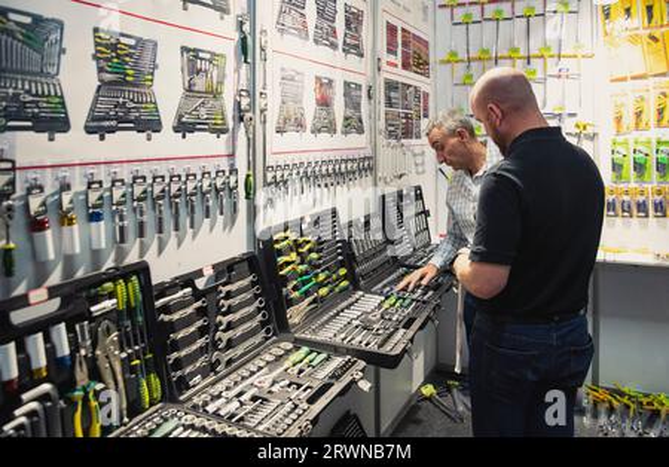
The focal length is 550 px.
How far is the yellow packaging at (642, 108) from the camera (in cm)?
383.2
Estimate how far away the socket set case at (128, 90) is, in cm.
160.7
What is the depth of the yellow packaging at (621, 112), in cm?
390.4
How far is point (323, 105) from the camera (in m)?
2.886
